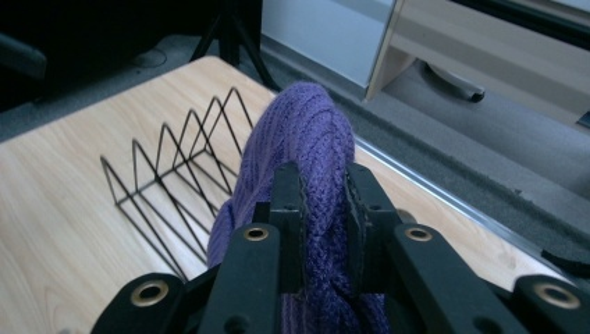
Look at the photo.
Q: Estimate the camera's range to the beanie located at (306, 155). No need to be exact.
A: roughly 10cm
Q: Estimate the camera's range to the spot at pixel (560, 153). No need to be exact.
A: roughly 145cm
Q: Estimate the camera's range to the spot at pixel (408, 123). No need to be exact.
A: roughly 149cm
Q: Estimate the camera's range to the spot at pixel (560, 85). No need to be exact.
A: roughly 105cm
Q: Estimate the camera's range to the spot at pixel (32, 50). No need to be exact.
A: roughly 26cm
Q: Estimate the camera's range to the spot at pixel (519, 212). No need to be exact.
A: roughly 122cm
